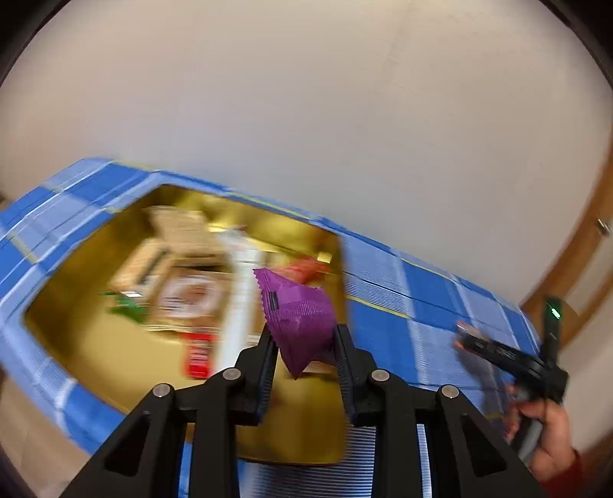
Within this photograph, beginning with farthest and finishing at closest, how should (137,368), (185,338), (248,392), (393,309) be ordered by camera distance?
1. (393,309)
2. (185,338)
3. (137,368)
4. (248,392)

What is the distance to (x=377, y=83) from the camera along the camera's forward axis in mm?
314

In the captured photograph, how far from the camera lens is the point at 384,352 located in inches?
9.69

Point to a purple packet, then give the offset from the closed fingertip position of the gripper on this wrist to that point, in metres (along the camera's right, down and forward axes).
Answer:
[299,321], offset (-0.002, -0.009, -0.023)

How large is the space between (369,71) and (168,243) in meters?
0.429

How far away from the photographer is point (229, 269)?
25.0 centimetres

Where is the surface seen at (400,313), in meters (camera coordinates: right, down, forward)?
(0.135, 0.066, 0.308)

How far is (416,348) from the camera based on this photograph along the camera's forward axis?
26.4 cm

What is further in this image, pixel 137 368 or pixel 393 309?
pixel 393 309

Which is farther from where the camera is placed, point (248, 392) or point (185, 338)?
point (185, 338)

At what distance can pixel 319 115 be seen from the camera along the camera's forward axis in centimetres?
36.6

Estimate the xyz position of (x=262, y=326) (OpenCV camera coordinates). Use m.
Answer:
(-0.038, 0.054, 0.205)

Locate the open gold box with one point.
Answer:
(77,325)

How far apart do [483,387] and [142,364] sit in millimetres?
413

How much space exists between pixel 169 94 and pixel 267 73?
8.58 inches

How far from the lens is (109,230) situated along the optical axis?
0.201m

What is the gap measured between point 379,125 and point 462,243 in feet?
1.137

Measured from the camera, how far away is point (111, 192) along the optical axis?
316mm

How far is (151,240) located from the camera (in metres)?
0.237
